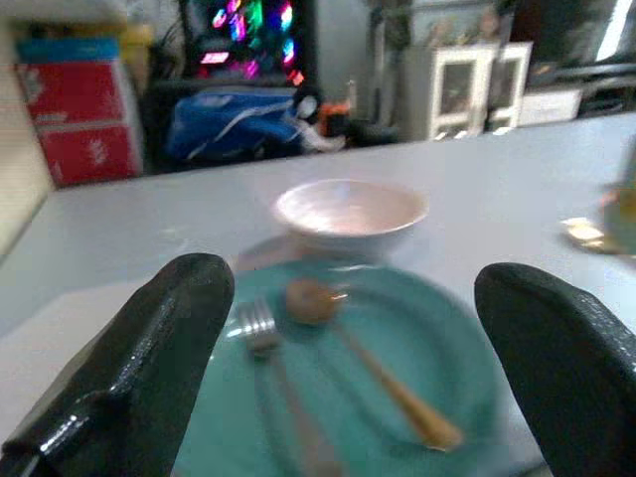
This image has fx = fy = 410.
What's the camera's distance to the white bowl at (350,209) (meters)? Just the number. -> 0.465
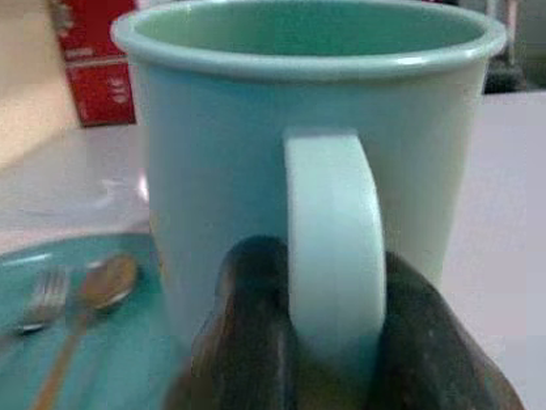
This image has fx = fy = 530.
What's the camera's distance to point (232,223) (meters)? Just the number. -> 0.105
